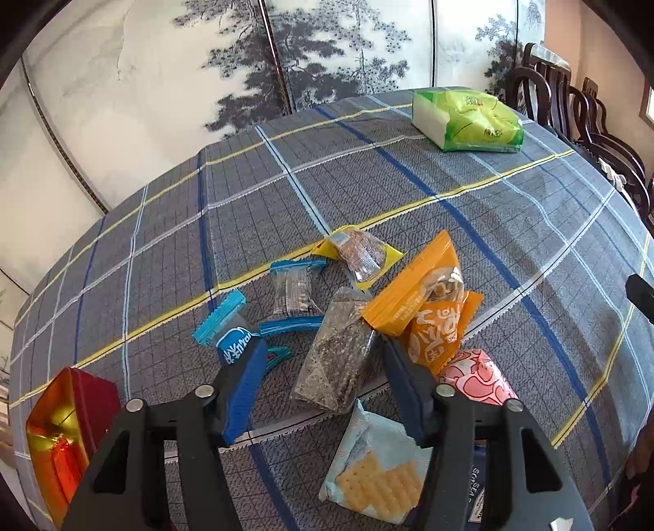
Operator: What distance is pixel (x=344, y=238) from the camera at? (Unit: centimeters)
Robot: 16.4 cm
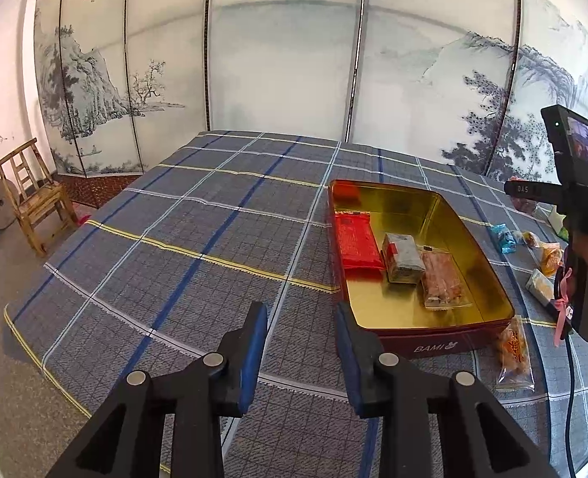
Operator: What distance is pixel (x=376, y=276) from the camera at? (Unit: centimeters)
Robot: 28.3 cm
